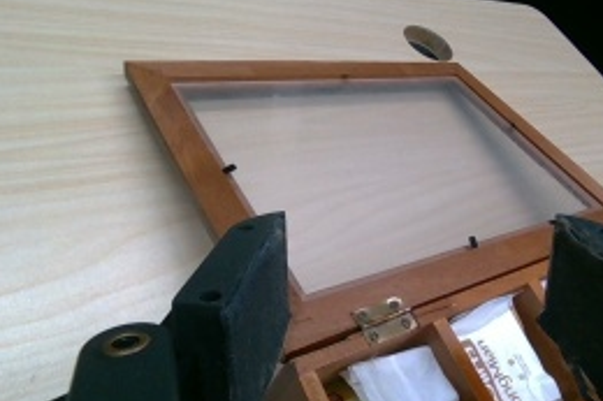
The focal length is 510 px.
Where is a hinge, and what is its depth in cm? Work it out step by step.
Location: (386, 318)
Opposite edges: (378, 303), (392, 338)
Span in pixels = √((392 - 378)² + (338 - 303)²) = 38 px
Actual span ≈ 1.5 cm
Depth = focal length · actual span / span in pixels = 510 · 1.5 / 38 = 20.1 cm
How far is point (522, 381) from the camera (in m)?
0.225
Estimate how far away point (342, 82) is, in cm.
35.9
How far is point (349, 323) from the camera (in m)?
0.190
